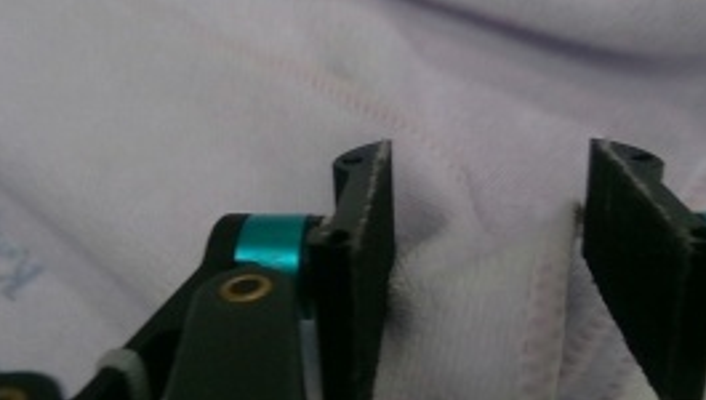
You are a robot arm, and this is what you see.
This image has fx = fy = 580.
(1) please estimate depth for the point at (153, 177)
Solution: Roughly 130 mm.
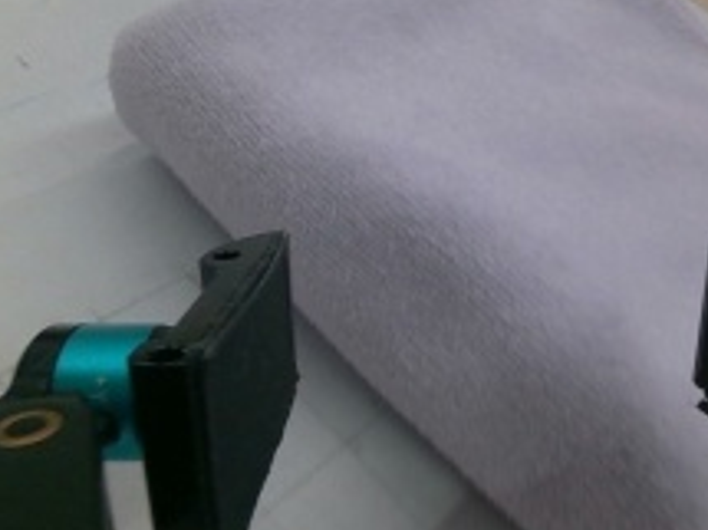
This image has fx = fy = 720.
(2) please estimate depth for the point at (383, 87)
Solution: Roughly 154 mm.
